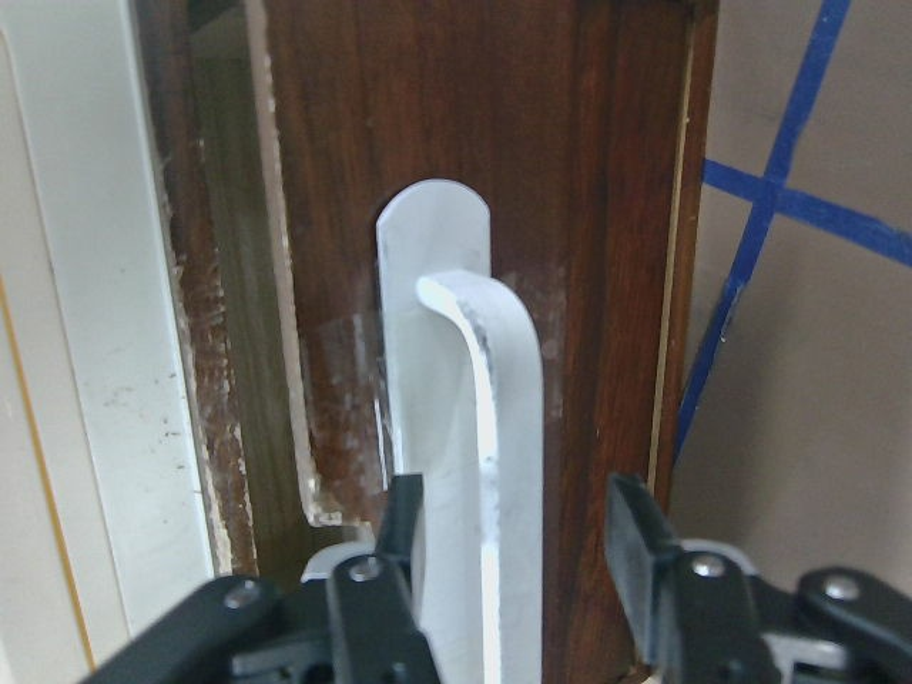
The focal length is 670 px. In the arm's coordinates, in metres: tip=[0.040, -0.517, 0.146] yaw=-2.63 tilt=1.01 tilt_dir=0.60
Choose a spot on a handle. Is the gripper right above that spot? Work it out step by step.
Handle: pixel (445, 442)
Where the gripper would land: (859, 385)
Offset right in the picture ≈ -0.041 m
Offset up in the picture ≈ -0.001 m
Picture right, in the arm's axes = (cos(yaw), sin(yaw)) = (cos(-2.63), sin(-2.63)) = (-0.872, -0.490)
Picture up, in the arm's axes = (-sin(yaw), cos(yaw)) = (0.490, -0.872)
Move = offset right · picture right + offset up · picture up = -0.041 · (-0.872, -0.490) + (-0.001) · (0.490, -0.872) = (0.035, 0.021) m
New position = tip + move = (0.040, -0.517) + (0.035, 0.021) = (0.075, -0.496) m
Distance to move = √(0.035² + 0.021²) = 0.041 m
Lined up (within 0.02 m)? 0.041 ≥ 0.02, so no
